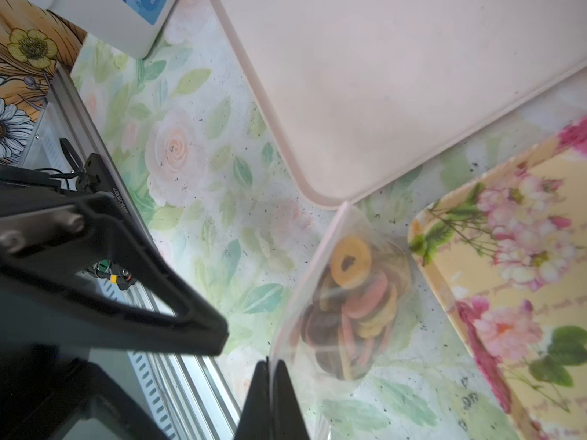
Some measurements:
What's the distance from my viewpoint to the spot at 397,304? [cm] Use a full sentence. In this image, the depth of the spot at 397,304 is roughly 19.8 centimeters.
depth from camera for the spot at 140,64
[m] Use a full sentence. The camera is separated from the spot at 140,64 by 0.330 meters.
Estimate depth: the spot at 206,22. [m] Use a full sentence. The spot at 206,22 appears at a camera distance of 0.286 meters.
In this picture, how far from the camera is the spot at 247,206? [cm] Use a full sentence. The camera is separated from the spot at 247,206 by 25.6 centimeters.
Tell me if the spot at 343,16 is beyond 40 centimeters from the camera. Nope.
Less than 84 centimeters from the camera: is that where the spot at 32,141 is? Yep.
